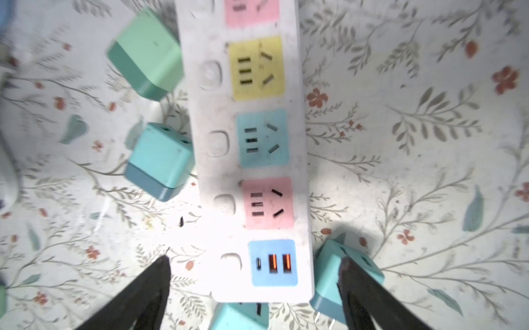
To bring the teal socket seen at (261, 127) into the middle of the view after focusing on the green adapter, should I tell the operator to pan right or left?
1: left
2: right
2
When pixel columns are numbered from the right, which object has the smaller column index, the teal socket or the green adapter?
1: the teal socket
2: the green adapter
1
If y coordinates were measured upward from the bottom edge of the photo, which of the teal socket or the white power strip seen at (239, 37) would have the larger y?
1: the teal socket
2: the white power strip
2
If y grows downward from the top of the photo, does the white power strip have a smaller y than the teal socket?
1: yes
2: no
1
